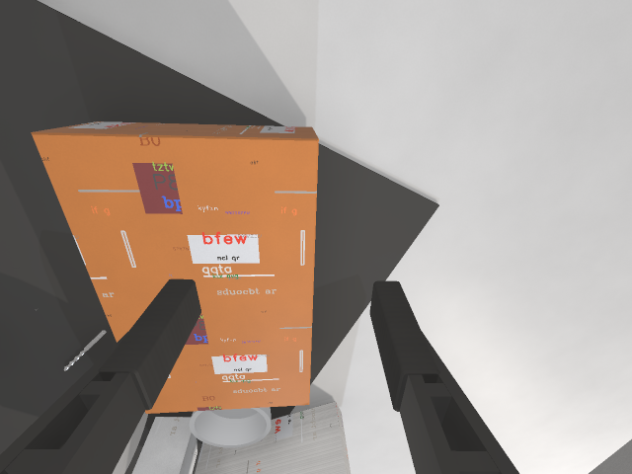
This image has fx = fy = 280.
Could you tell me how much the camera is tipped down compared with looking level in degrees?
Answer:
62
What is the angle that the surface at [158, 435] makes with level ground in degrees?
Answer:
90
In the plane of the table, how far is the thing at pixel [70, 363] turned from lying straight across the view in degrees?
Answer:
42
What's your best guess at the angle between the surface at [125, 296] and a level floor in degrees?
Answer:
0
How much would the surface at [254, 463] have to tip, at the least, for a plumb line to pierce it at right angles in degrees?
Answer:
90
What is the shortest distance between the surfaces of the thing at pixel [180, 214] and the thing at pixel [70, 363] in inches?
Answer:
1.6
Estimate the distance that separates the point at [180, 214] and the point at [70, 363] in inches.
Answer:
8.3
